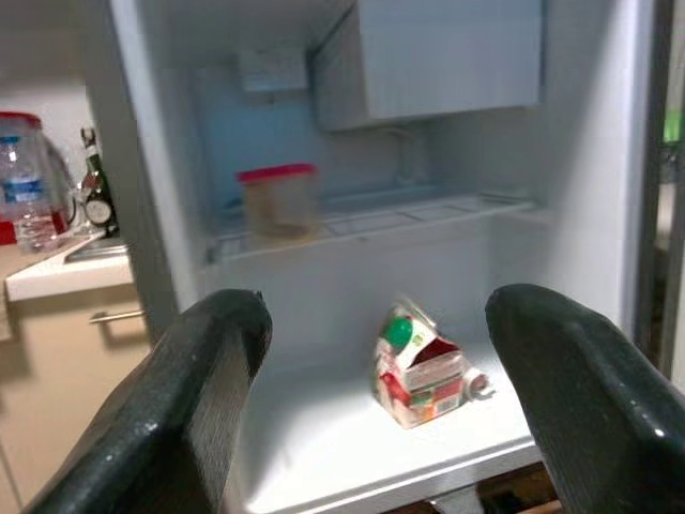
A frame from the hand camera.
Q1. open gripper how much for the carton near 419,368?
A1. Maybe 110 mm.

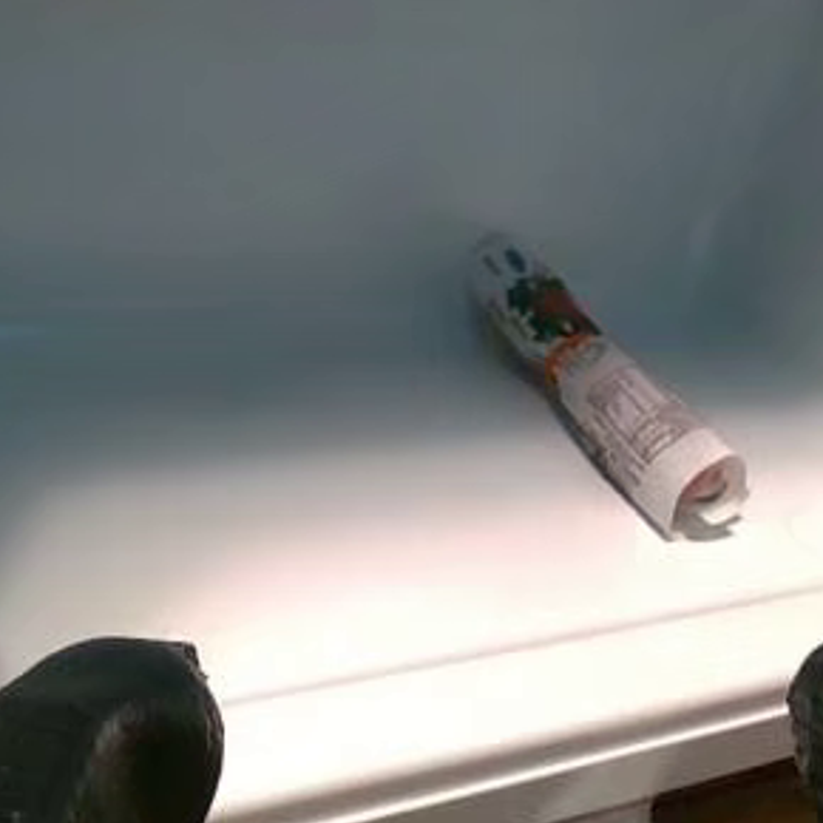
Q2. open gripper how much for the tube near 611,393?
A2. Maybe 32 mm.

